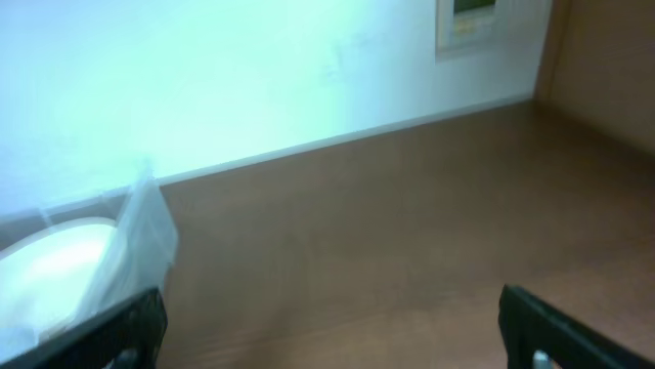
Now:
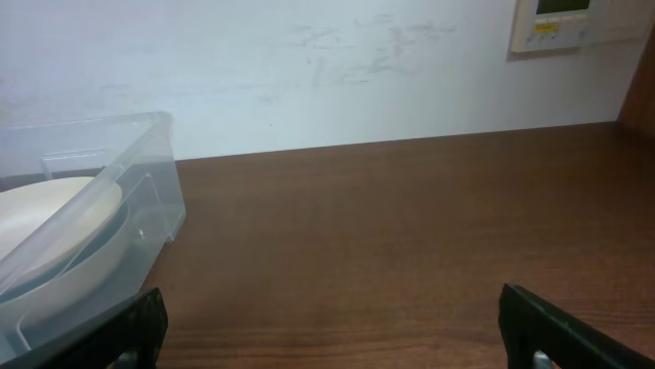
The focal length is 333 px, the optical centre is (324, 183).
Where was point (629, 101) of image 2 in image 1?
[539, 78]
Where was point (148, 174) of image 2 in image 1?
[145, 214]
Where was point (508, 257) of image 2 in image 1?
[441, 235]
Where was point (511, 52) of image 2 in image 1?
[438, 49]
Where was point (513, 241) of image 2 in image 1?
[445, 220]
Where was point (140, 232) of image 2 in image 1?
[146, 263]
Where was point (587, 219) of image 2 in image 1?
[501, 193]
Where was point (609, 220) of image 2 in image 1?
[516, 192]
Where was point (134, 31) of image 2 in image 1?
[95, 72]
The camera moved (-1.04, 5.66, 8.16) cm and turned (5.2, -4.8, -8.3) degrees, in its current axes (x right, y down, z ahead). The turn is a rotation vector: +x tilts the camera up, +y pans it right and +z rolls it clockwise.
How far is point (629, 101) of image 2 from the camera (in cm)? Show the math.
Same point in image 1: (539, 78)
Lens distortion: small
Corrected for the turn = (539, 78) rotated by (-5.2, 4.8, 8.3) degrees = (587, 140)
Parallax in x = 587 - 629 = -42 px
Pixels from centre = 587 - 324 = 263 px
Depth = (focal length * move right - pixels from centre * move ahead) / parallax = (333 * (-1.04) - 263 * 8.16) / (-42) = (-346.32 - 2146.08) / (-42) = -2492.4 / (-42) = 59.3 cm
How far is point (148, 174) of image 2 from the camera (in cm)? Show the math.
Same point in image 1: (145, 214)
Lens distortion: small
Corrected for the turn = (145, 214) rotated by (-5.2, 4.8, 8.3) degrees = (173, 219)
Parallax in y = 219 - 174 = 45 px
Pixels from centre = 219 - 183 = 36 px
Depth = (focal length * move down - pixels from centre * move ahead) / parallax = (333 * 5.66 - 36 * 8.16) / 45 = (1884.78 - 293.76) / 45 = 1591.02 / 45 = 35.4 cm
